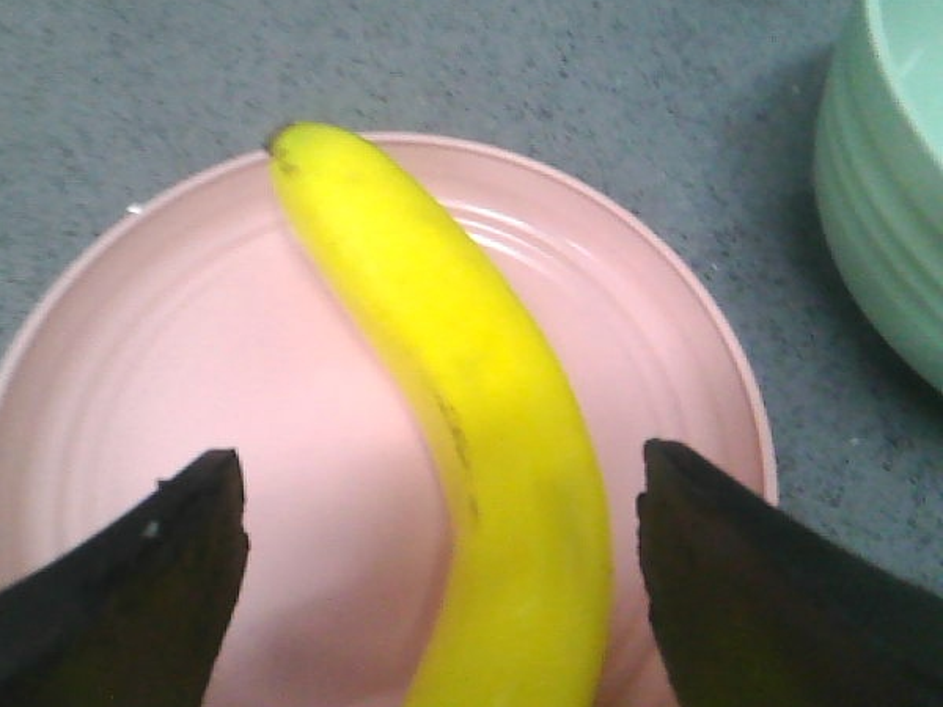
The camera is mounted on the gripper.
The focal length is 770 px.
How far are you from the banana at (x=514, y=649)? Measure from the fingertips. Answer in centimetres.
About 5.3 centimetres
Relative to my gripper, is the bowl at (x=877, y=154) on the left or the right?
Right
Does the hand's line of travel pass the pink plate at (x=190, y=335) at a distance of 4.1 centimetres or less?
Nope
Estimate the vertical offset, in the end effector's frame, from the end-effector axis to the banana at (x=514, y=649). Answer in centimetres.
Down: 4.5 centimetres
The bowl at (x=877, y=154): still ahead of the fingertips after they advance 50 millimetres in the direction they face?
Yep
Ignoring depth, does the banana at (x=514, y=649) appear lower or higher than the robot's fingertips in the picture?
Lower
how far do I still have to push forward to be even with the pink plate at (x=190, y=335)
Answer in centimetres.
About 11.6 centimetres
